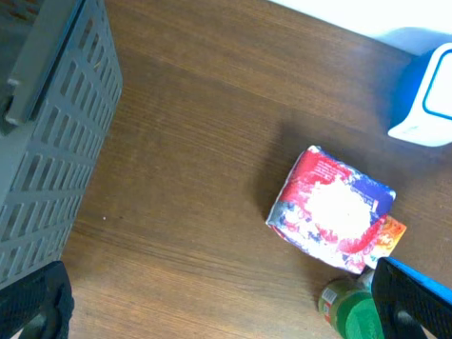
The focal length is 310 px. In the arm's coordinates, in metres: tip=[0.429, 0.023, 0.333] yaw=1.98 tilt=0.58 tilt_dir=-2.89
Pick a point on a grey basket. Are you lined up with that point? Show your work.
Grey basket: pixel (20, 71)
Going straight down, the gripper lands at: (198, 219)
Gap right in the image ≈ -0.105 m
Gap up in the image ≈ 0.094 m
Image right, in the arm's axes = (cos(yaw), sin(yaw)) = (cos(1.98), sin(1.98)) = (-0.398, 0.917)
Image up, in the arm's axes = (-sin(yaw), cos(yaw)) = (-0.917, -0.398)
Move = gap right · image right + gap up · image up = -0.105 · (-0.398, 0.917) + 0.094 · (-0.917, -0.398) = (-0.044, -0.134) m
Target = tip + move = (0.429, 0.023) + (-0.044, -0.134) = (0.385, -0.111) m
Length of the move = √((-0.044)² + (-0.134)²) = 0.141 m
Lined up (within 0.02 m)? 0.141 ≥ 0.02, so no
